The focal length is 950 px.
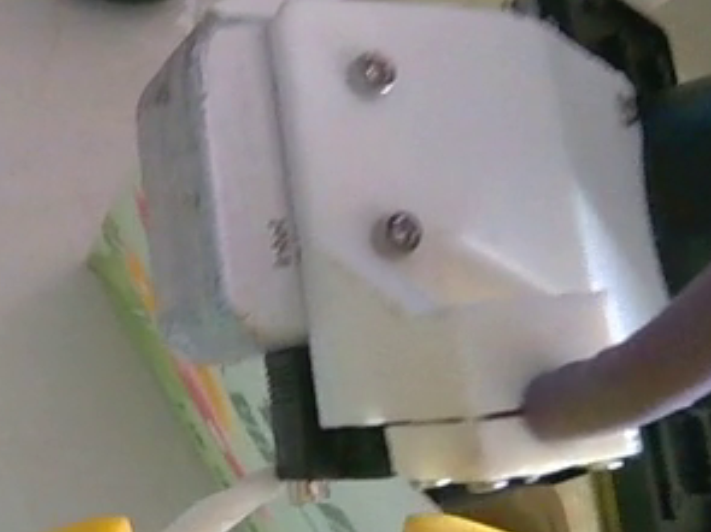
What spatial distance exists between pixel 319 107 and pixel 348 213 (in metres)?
0.01

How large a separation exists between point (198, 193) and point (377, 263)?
0.072 ft

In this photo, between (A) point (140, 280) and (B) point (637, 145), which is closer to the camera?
(B) point (637, 145)

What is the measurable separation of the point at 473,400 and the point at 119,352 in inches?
11.82

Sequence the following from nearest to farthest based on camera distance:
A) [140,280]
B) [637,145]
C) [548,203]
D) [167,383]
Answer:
1. [548,203]
2. [637,145]
3. [140,280]
4. [167,383]

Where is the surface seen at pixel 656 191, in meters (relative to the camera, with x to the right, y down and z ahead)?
(0.046, -0.012, 0.150)

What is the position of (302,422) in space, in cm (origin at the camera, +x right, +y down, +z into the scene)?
(-0.6, 1.8, 11.1)

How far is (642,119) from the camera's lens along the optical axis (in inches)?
6.18

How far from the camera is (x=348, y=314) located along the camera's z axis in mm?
104

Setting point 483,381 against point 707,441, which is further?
point 707,441

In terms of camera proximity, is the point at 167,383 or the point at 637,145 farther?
the point at 167,383

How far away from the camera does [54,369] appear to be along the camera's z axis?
361 millimetres

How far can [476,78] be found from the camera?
122 millimetres

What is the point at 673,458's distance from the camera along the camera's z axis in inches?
6.46

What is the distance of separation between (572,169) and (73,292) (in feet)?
0.93

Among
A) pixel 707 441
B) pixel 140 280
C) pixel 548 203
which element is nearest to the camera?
pixel 548 203

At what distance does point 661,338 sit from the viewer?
8.0 centimetres

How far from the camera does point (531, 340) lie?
0.10 meters

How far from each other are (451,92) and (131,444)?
28.5cm

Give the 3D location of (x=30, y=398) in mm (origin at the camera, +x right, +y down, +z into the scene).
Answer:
(-124, 51, 353)

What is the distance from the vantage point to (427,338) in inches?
3.97

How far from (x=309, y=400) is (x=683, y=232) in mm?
69

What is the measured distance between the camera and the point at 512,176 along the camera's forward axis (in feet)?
0.40
